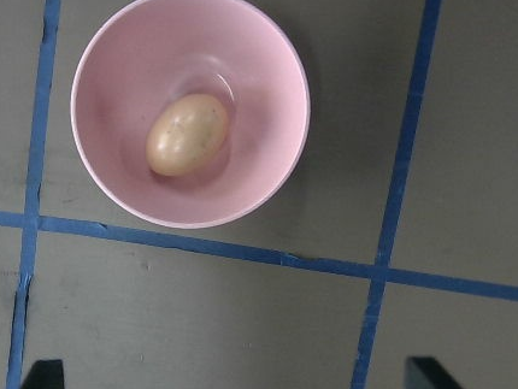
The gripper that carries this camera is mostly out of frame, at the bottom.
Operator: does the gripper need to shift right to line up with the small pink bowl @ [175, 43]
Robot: no
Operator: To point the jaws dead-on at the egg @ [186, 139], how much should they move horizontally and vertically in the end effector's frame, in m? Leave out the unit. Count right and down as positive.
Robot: [-0.013, -0.058]
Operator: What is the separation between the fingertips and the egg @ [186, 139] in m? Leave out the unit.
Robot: 0.195
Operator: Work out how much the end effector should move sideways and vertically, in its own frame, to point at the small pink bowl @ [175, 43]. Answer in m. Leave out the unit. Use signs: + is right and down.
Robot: [-0.020, -0.117]
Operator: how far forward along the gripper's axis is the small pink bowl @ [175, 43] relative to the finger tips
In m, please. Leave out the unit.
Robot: 0.197
